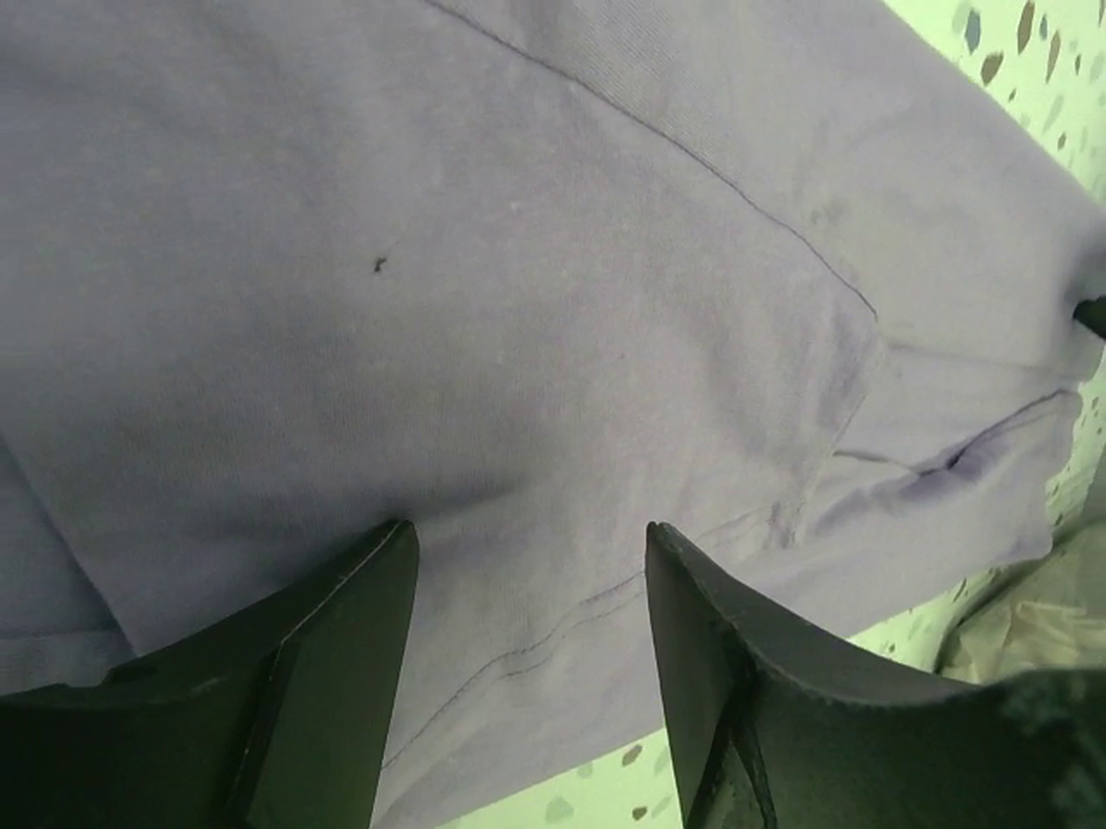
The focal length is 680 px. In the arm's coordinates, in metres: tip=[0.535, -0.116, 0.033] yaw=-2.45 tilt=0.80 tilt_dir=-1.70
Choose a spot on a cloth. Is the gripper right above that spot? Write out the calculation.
Cloth: pixel (524, 277)
Where the gripper would land: (482, 501)
Offset right in the picture ≈ 0.013 m
Offset up in the picture ≈ 0.053 m
Picture right, in the arm's axes = (cos(yaw), sin(yaw)) = (cos(-2.45), sin(-2.45)) = (-0.770, -0.638)
Picture up, in the arm's axes = (-sin(yaw), cos(yaw)) = (0.638, -0.770)
Move = offset right * picture right + offset up * picture up = 0.013 * (-0.770, -0.638) + 0.053 * (0.638, -0.770) = (0.024, -0.049) m
Goal = tip + move = (0.535, -0.116) + (0.024, -0.049) = (0.559, -0.165) m
Length of the move = sqrt(0.024^2 + (-0.049)^2) = 0.055 m
Lined up (within 0.02 m)? 0.055 >= 0.02, so no
